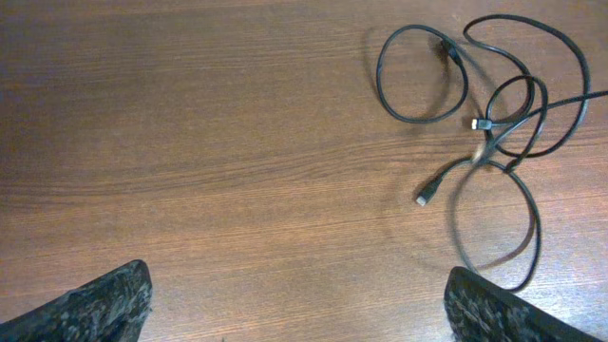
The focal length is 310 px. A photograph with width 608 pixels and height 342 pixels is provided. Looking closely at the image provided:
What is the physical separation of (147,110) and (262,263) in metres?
0.26

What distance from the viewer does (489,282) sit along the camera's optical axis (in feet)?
0.26

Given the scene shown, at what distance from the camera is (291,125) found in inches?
16.66

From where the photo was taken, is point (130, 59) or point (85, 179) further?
point (130, 59)

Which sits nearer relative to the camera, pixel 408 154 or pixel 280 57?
pixel 408 154

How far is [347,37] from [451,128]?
202 millimetres

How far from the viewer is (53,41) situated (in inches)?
17.31

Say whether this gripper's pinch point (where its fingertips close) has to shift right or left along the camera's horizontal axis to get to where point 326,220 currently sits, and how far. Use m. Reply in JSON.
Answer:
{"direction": "right", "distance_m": 0.028}

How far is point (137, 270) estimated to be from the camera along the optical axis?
86 mm

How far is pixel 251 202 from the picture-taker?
0.40 metres

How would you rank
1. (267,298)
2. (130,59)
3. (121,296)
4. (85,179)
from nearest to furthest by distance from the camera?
(121,296)
(267,298)
(85,179)
(130,59)

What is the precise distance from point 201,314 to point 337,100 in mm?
326

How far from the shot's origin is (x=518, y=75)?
44.9 cm

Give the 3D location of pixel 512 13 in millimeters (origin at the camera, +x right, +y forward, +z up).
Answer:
(326, 480, 248)

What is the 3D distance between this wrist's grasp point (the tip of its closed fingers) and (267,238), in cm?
30.0

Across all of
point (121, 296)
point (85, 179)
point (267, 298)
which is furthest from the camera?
point (85, 179)

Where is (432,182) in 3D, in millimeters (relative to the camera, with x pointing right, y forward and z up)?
(170, 410, -15)

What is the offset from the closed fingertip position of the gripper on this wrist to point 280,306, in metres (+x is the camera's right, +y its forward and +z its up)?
(-0.028, 0.275, -0.129)

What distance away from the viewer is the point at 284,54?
44.8cm

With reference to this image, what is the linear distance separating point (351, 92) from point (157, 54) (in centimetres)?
28.5

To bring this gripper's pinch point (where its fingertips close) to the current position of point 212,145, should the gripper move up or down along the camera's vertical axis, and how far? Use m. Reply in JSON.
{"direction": "up", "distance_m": 0.068}

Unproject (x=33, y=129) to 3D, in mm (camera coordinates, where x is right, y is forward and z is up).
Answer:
(-363, 408, 56)

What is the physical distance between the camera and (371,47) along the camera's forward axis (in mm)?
457

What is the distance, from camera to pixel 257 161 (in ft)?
1.34

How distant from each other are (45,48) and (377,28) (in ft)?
1.59

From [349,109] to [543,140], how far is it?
0.28 m

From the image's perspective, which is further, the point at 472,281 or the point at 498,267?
the point at 498,267
